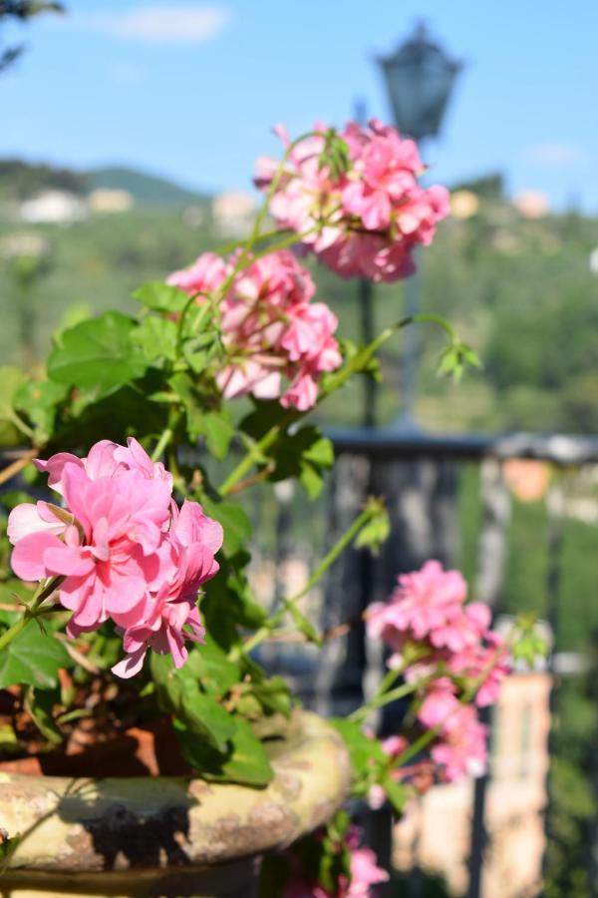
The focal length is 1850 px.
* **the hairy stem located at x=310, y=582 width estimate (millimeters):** 4
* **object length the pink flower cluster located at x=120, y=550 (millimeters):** 84
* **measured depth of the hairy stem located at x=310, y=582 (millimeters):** 952
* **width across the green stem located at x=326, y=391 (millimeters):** 4
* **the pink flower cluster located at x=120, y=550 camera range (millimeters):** 646
